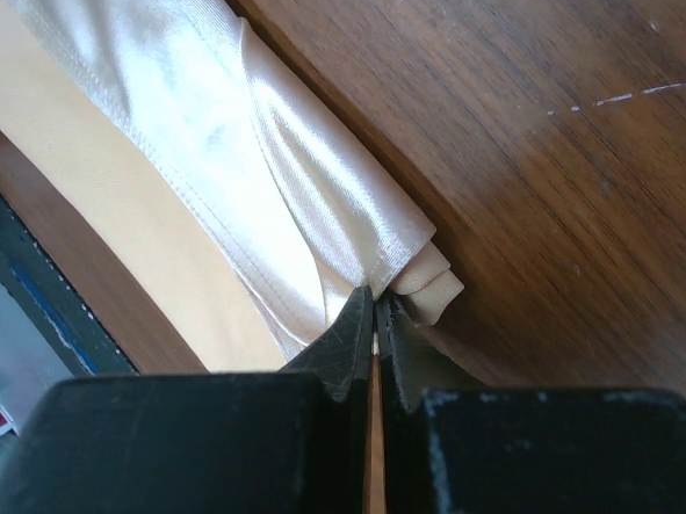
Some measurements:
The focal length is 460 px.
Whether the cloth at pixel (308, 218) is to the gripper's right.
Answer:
No
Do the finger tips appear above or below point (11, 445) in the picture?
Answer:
Above
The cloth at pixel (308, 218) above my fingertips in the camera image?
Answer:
Yes
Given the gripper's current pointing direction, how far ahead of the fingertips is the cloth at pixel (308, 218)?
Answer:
Approximately 1.5 cm
